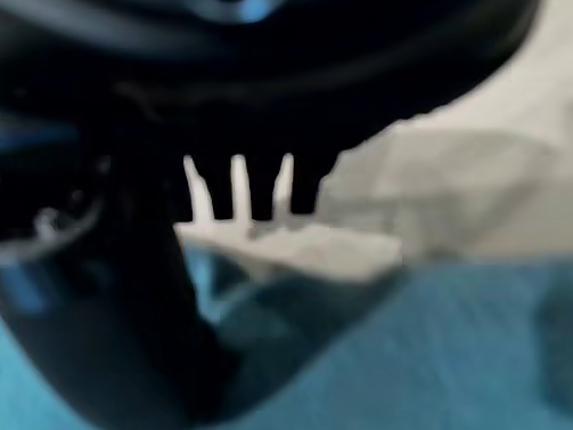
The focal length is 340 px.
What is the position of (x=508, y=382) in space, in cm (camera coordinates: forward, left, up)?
(6.0, -3.7, -2.8)

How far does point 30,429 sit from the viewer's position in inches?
2.76

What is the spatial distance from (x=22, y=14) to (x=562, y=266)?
0.094 m

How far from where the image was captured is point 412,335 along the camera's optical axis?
0.066 meters

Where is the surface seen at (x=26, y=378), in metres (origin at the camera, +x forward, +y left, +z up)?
(0.078, 0.064, -0.040)

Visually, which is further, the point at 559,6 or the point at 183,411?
the point at 559,6

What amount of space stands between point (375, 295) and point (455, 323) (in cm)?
1.5

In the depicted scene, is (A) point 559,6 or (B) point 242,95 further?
(A) point 559,6

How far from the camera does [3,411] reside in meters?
0.073

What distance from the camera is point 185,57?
0.048 metres

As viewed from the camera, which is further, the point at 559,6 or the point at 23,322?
the point at 559,6

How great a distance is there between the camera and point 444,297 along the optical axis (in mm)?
66

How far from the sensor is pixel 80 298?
4.5cm

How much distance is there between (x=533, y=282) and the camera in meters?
0.065

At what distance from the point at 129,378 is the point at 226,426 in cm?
2.1

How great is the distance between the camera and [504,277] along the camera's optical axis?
6.7 cm

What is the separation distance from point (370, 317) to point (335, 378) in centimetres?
1.4

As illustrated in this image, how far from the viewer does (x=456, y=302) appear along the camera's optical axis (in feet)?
0.212

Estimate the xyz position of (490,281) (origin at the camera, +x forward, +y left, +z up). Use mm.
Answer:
(66, -37, -12)

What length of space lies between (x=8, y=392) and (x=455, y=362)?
0.323 ft
